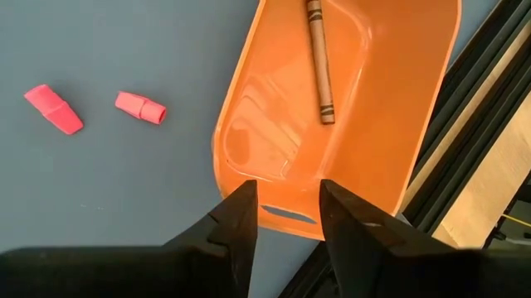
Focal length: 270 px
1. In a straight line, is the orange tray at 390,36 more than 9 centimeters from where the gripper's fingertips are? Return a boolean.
True
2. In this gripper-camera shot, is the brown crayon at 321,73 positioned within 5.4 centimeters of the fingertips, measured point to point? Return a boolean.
False
